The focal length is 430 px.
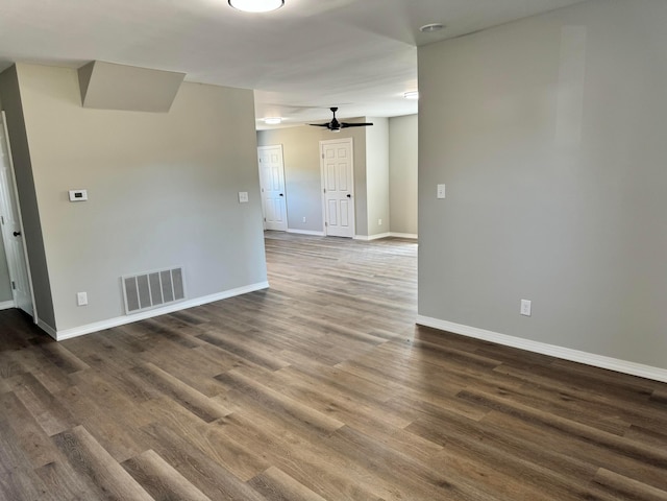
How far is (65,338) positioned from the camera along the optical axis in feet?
13.0

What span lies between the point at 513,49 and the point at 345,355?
260 centimetres

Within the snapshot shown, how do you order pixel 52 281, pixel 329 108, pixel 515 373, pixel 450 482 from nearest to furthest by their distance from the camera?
pixel 450 482, pixel 515 373, pixel 52 281, pixel 329 108

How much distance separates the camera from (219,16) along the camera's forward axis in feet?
8.66

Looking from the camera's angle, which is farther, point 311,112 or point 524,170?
point 311,112

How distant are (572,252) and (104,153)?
411 cm

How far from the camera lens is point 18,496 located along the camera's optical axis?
1988mm

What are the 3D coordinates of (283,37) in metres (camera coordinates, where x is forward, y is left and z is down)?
(3.10, 0.36, -1.55)

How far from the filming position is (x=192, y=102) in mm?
4617

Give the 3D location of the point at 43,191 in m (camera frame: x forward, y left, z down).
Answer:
(3.75, 2.55, -0.52)

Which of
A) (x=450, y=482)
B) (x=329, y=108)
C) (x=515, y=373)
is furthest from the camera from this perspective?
(x=329, y=108)

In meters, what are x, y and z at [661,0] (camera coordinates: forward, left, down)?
(2.49, -1.91, -1.45)

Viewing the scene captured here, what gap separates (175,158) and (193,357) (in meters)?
2.22

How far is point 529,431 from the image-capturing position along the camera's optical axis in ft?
7.59

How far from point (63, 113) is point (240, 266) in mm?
2398

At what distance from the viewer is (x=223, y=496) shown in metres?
1.93

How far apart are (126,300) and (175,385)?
1.73m

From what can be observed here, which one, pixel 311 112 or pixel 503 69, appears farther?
pixel 311 112

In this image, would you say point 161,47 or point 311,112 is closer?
point 161,47

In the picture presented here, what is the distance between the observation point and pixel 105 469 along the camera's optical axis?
7.05 ft

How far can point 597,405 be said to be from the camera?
8.32ft

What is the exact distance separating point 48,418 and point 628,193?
12.9 feet

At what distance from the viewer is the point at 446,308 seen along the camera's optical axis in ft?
12.5
